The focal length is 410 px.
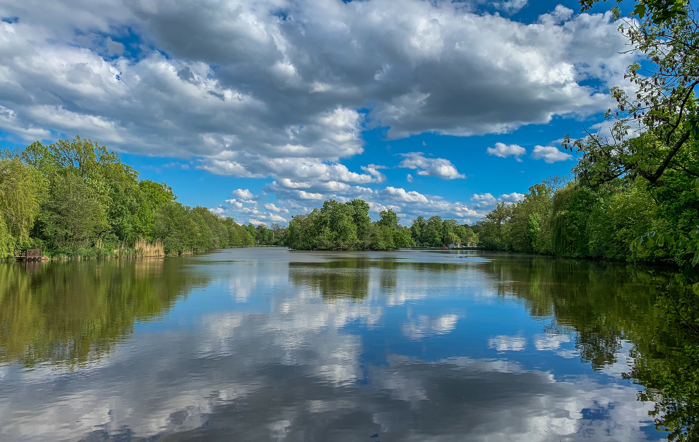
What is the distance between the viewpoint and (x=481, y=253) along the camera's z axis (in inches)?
2955

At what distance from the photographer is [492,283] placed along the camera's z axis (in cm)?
2194

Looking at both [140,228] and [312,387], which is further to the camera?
[140,228]

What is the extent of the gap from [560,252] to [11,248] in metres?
52.6

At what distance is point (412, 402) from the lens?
5.70 m

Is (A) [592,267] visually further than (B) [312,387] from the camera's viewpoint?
Yes

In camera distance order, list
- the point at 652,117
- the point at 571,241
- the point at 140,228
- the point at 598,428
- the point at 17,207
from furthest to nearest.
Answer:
1. the point at 140,228
2. the point at 571,241
3. the point at 17,207
4. the point at 652,117
5. the point at 598,428

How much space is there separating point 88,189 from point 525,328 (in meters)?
47.9

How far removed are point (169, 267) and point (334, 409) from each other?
3119 centimetres

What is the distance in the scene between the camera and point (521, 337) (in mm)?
9586

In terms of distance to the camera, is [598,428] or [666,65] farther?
[666,65]

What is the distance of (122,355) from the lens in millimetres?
7844

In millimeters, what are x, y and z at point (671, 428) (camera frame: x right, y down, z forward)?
(3865, 2488, 4945)

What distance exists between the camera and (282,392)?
19.6 ft

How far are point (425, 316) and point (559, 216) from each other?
39.9 m

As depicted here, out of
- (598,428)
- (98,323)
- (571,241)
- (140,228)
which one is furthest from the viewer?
(140,228)

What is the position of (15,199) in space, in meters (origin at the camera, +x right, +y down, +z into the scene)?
(-25.26, -1.59, 31.17)

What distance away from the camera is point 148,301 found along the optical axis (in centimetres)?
1452

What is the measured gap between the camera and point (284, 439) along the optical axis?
462 cm

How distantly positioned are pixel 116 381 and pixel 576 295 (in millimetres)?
16110

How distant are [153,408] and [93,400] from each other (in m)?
0.96

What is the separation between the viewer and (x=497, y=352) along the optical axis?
826 cm

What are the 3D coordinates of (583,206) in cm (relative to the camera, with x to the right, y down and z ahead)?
(2443, -156, 4300)
